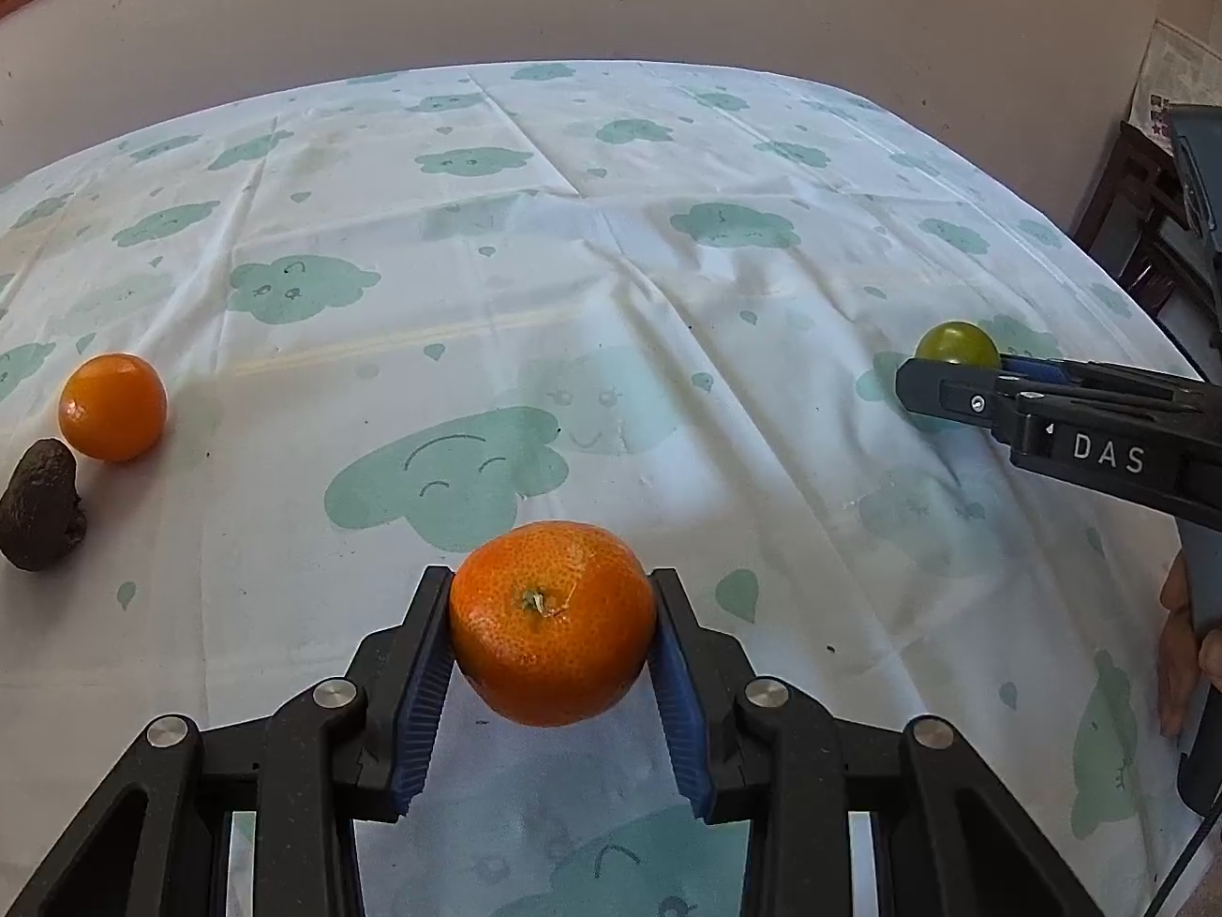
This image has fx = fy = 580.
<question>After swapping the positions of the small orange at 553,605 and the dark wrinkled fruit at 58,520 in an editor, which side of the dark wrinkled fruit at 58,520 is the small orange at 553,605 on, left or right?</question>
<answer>left</answer>
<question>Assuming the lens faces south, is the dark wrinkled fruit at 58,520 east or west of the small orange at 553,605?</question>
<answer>east</answer>
